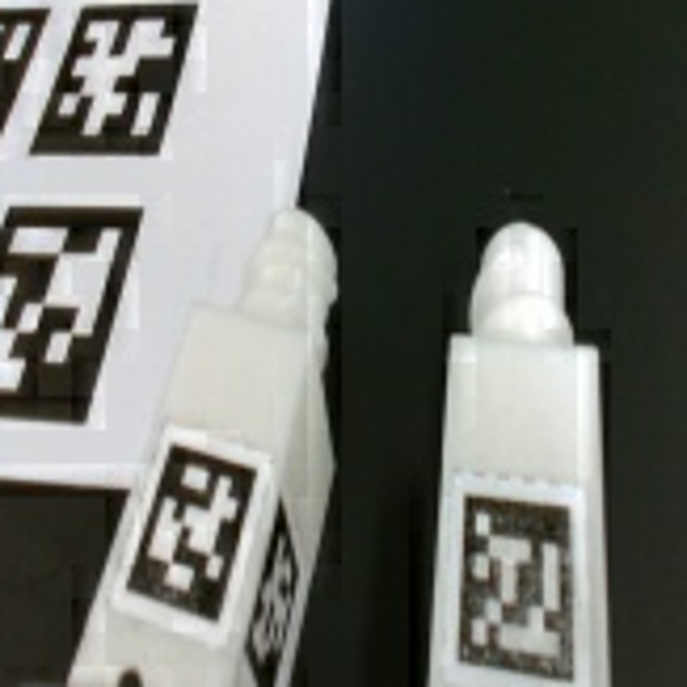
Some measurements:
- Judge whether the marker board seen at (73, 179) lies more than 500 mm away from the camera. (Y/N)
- N.
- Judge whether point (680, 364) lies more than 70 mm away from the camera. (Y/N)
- Y.
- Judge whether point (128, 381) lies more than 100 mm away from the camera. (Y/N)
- Y.
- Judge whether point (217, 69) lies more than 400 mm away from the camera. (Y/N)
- N.
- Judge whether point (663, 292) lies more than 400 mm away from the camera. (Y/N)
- N.
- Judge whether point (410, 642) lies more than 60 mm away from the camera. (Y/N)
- Y.
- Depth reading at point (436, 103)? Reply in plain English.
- Close to 216 mm.
